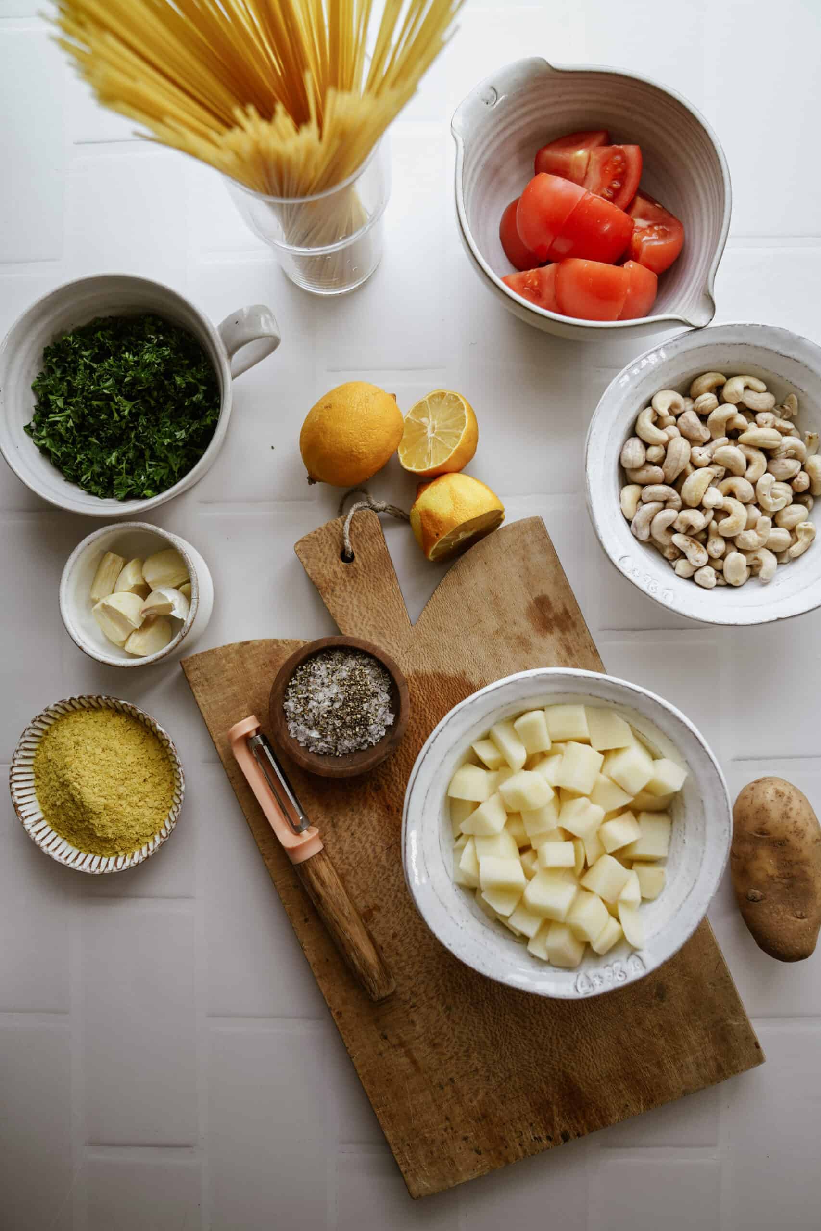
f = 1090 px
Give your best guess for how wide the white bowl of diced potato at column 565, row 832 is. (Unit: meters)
About 0.163 m, judging by the image.
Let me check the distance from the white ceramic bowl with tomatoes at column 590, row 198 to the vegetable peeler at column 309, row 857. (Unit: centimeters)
Estimated: 37.3 cm.
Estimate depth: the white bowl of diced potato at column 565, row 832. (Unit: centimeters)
Roughly 55.1 cm from the viewpoint.
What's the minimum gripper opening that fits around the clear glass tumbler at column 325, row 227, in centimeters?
Somewhere near 6.1 cm.
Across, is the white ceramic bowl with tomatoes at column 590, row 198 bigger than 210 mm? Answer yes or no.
no
